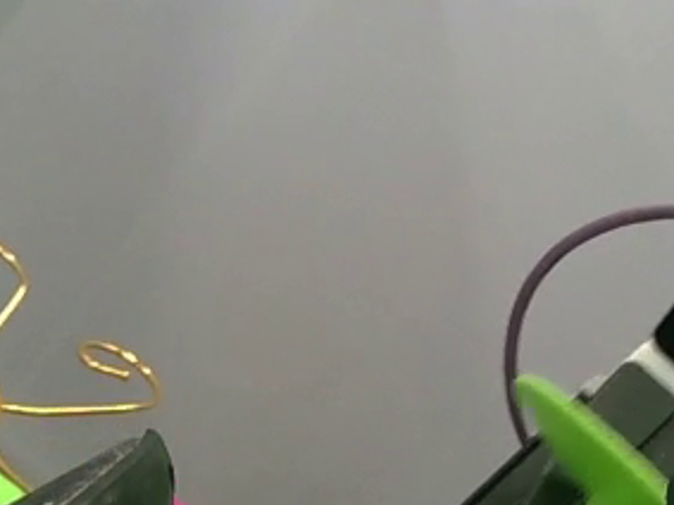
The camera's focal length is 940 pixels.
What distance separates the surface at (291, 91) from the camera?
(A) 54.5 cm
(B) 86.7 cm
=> (B)
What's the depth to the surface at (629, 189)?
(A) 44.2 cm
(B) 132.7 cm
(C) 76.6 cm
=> (C)
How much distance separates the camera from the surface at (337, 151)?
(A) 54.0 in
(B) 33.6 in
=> (B)
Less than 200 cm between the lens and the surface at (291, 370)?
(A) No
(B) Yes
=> (B)
